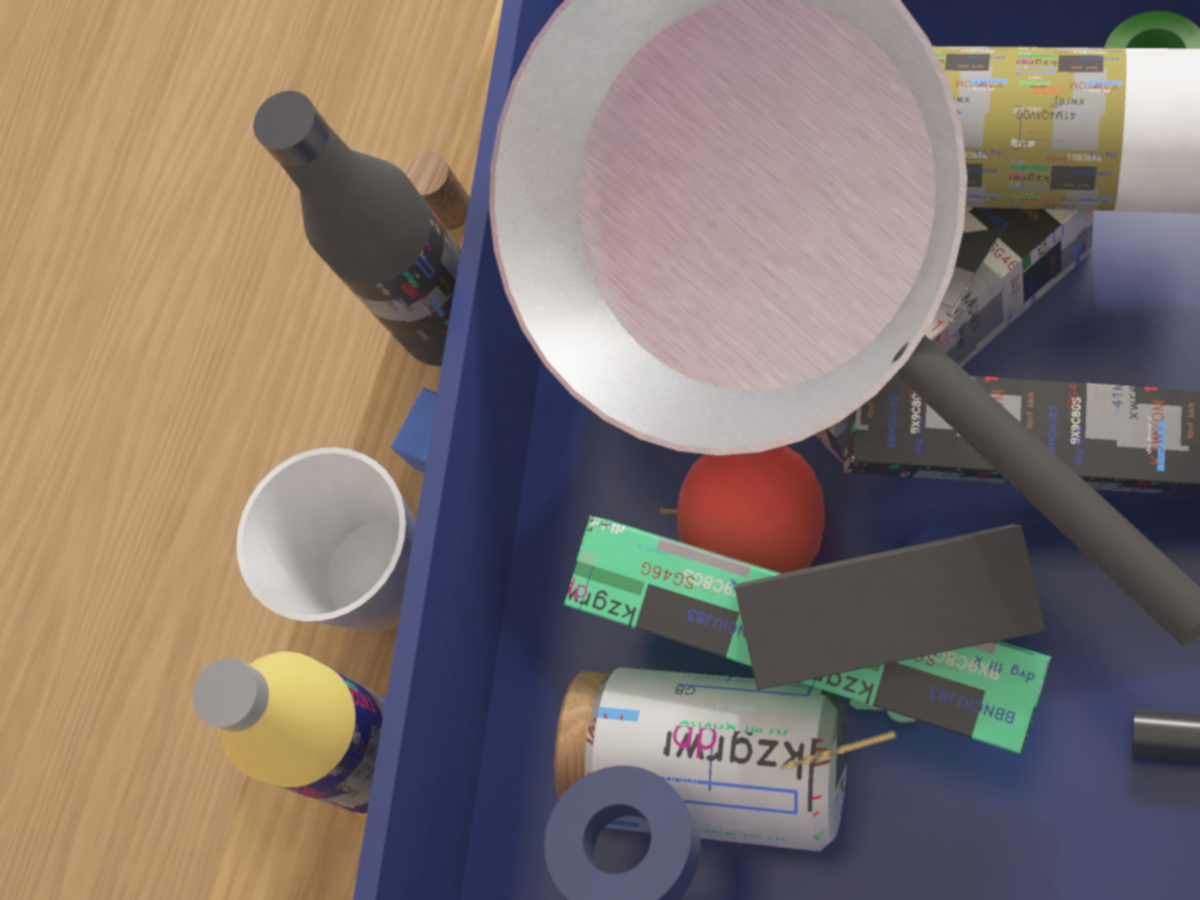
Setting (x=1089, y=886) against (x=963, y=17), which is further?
(x=963, y=17)

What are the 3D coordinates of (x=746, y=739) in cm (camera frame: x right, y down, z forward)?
(6.7, 13.3, 79.3)

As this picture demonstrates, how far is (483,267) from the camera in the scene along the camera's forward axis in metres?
0.869

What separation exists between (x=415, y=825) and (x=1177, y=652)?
1.232 ft

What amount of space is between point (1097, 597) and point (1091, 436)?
9.5 centimetres

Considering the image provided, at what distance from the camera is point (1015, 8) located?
38.07 inches

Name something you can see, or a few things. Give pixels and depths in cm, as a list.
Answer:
- cylinder [439, 188]: 97.1 cm
- jar [714, 750]: 79.5 cm

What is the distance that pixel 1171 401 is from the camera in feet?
2.635

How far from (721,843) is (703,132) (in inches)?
13.78

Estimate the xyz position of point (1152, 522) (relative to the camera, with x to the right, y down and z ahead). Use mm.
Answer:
(275, 36, 857)

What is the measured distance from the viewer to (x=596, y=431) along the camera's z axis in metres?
0.946

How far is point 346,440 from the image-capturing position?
201.8 cm

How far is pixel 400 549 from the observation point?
2.828 ft

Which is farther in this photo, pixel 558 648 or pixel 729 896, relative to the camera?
pixel 558 648

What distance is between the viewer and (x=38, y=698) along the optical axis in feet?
6.583

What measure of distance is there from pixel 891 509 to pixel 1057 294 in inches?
5.71

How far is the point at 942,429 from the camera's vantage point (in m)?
0.805

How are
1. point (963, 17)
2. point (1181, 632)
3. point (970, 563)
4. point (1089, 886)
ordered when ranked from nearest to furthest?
point (1181, 632)
point (970, 563)
point (1089, 886)
point (963, 17)
